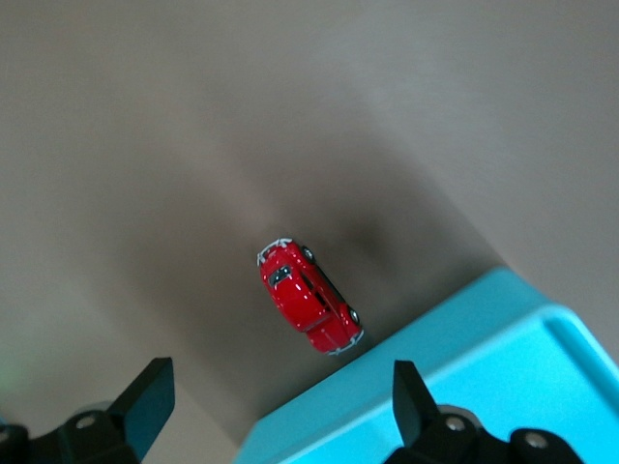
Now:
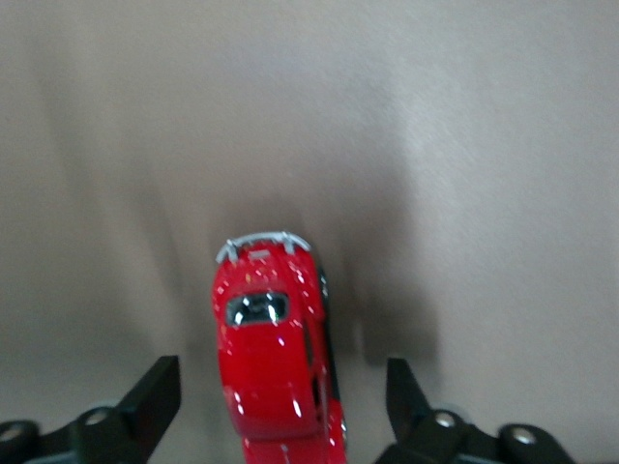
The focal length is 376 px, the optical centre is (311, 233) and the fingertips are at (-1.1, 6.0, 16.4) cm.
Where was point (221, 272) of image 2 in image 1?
[260, 269]
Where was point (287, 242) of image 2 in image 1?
[281, 243]
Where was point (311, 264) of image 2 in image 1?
[296, 246]
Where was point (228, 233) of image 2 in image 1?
[257, 251]
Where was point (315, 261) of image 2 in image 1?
[300, 246]
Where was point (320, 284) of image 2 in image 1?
[305, 253]
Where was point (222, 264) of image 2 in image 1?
[260, 265]
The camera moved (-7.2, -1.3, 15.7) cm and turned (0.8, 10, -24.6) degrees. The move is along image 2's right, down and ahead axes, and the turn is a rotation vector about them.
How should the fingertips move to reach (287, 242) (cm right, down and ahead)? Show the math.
Match in image 1: (281, 243)
Lens distortion: small
With the camera's turn undone = (281, 243) rotated by (-0.8, -10, 24.6) degrees = (213, 220)
Disparity in x = 213 − 287 = -74 px
Pixels from centre = 213 − 311 = -98 px
Depth = (focal length × move right − pixels from centre × move ahead) ÷ disparity = (376 × (-7.2) − (-98) × 15.7) ÷ (-74) = (-2707.2 − (-1538.6)) ÷ (-74) = -1168.6 ÷ (-74) = 15.8 cm
Right of the camera = (x − centre x) × depth ÷ focal length = (287 − 311) × 15.8 ÷ 376 = -1.0 cm
Down from the camera = (y − centre y) × depth ÷ focal length = (242 − 233) × 15.8 ÷ 376 = 0.4 cm
Offset = (right, down, depth) − fingertips = (-1.0, 0.4, 15.8) − (-1.1, 6.0, 16.4) = (0.1, -5.6, -0.6) cm
Would the fingertips close on that exact spot? no
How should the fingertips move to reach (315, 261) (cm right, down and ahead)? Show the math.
Match in image 1: (300, 246)
Lens distortion: small
With the camera's turn undone = (300, 246) rotated by (-0.8, -10, 24.6) degrees = (230, 231)
Disparity in x = 230 − 315 = -85 px
Pixels from centre = 230 − 311 = -81 px
Depth = (focal length × move right − pixels from centre × move ahead) ÷ disparity = (376 × (-7.2) − (-81) × 15.7) ÷ (-85) = (-2707.2 − (-1271.7)) ÷ (-85) = -1435.5 ÷ (-85) = 16.9 cm
Right of the camera = (x − centre x) × depth ÷ focal length = (315 − 311) × 16.9 ÷ 376 = 0.2 cm
Down from the camera = (y − centre y) × depth ÷ focal length = (261 − 233) × 16.9 ÷ 376 = 1.3 cm
Offset = (right, down, depth) − fingertips = (0.2, 1.3, 16.9) − (-1.1, 6.0, 16.4) = (1.3, -4.7, 0.5) cm
Would the fingertips close on that exact spot? no
